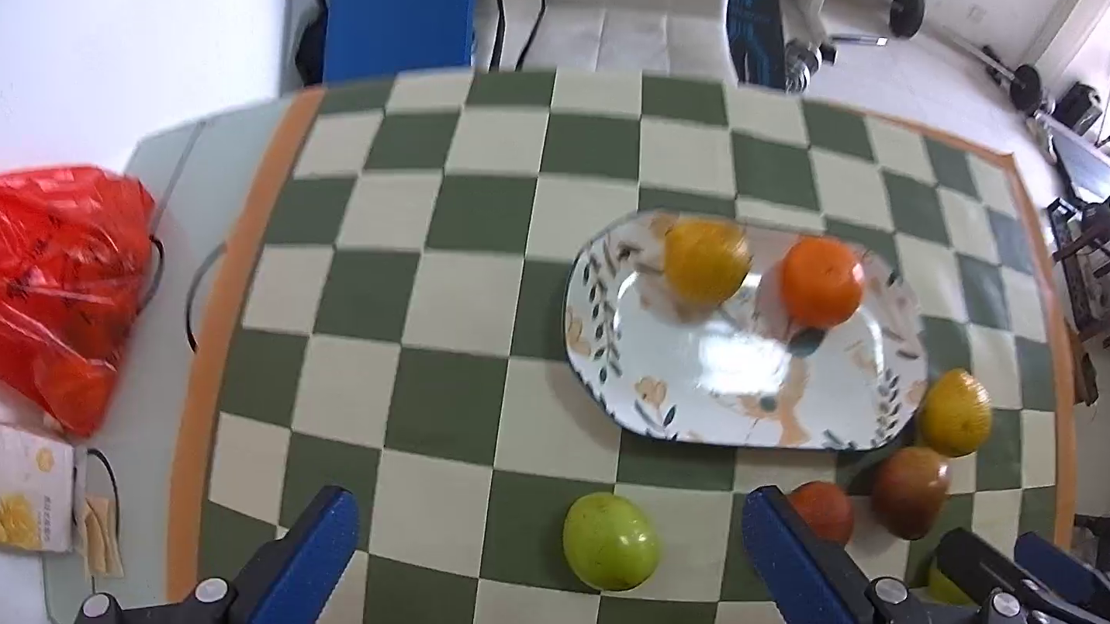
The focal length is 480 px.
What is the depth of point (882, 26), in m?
1.408
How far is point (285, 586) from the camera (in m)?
0.070
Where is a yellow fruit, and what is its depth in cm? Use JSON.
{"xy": [707, 261], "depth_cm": 27.1}
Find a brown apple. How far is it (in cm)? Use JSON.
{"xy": [912, 492], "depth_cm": 22.7}
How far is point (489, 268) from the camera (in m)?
0.342
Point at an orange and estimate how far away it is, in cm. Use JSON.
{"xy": [823, 280], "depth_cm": 26.7}
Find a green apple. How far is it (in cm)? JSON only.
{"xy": [610, 552], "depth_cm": 24.0}
